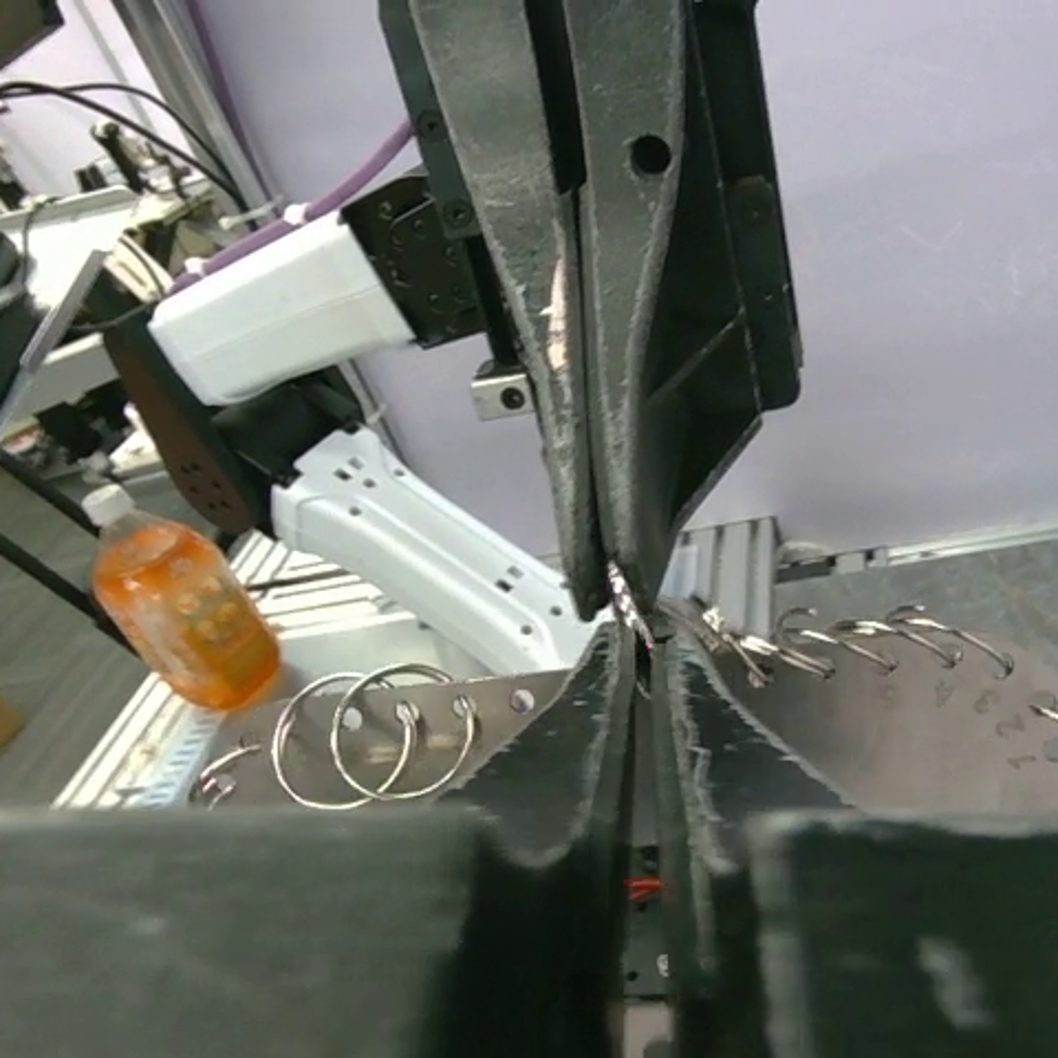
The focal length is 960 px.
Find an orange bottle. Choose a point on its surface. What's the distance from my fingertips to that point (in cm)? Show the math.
Where the fingertips would meet: at (644, 639), depth ≈ 15.0 cm
Orange bottle: at (168, 594), depth ≈ 72.6 cm
Ahead = object depth - fingertip depth = 72.6 - 15.0 = 57.6 cm
Right of the fingertips ≈ -37.0 cm
Down from the fingertips ≈ 3.1 cm
Total distance = √(ahead² + right² + down²) = √(57.6² + (-37.0)² + 3.1²) = 68.5 cm
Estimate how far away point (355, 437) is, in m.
0.513
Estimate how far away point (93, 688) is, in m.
2.458
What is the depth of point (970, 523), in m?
0.779
